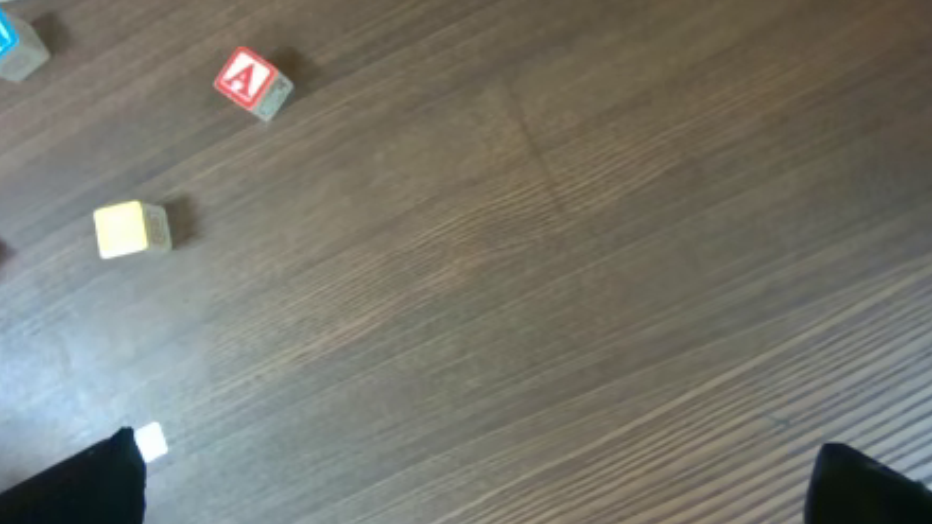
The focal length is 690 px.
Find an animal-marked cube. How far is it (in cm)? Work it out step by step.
Pixel: (253, 83)
Edge pixels: (226, 64), (281, 103)
Apparent size = √((281 − 226)² + (103 − 64)²) = 67 px
Actual size ≈ 3.9 cm
Depth = focal length × actual size / apparent size = 690 × 3.9 / 67 = 40.2 cm
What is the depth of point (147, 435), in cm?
42.7
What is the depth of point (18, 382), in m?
0.44
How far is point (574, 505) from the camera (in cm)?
40.2
